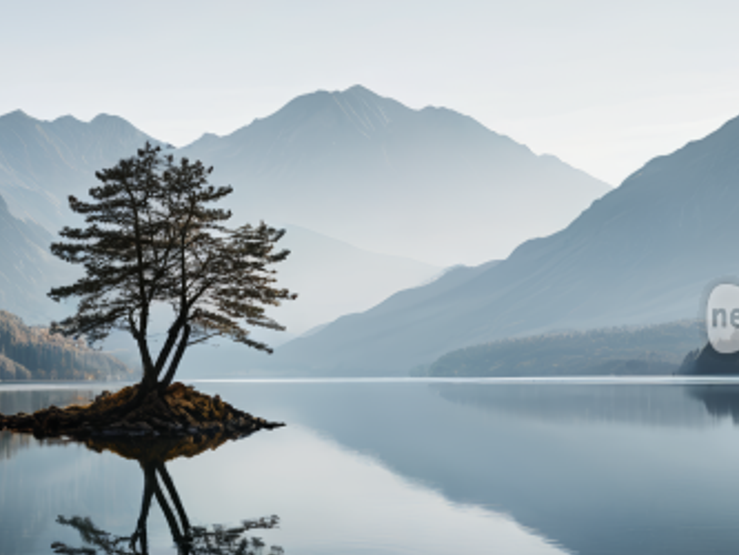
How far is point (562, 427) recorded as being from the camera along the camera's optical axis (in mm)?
69991

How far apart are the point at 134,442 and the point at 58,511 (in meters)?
30.6

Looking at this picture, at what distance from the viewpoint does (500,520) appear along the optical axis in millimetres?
26918

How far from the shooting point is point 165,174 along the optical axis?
6495 centimetres

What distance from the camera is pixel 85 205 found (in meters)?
62.8

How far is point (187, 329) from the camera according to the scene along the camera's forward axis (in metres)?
69.6

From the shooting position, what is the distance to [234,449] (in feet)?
168

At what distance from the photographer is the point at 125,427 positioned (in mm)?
62310

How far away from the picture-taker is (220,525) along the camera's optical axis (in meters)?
25.1

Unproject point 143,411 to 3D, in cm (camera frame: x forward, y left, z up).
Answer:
(6435, 1486, -883)

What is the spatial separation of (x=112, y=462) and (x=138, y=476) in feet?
20.0

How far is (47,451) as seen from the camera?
48.3 m

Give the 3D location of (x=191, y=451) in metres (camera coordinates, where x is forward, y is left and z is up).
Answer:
(49.94, 9.04, -8.87)

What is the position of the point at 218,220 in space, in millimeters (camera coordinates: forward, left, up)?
(68771, 10500, 3838)
